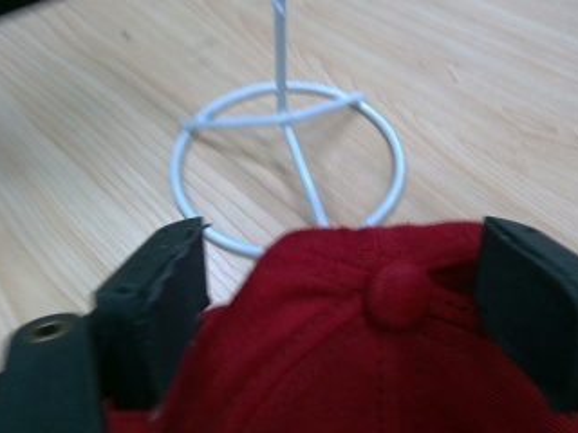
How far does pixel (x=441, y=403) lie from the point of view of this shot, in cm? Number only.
10.1

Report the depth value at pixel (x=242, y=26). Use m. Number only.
0.323

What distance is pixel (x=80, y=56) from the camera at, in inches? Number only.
12.0

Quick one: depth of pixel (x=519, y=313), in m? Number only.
0.079

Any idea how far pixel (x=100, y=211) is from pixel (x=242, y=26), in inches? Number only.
7.8

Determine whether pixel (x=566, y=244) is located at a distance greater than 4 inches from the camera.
Yes

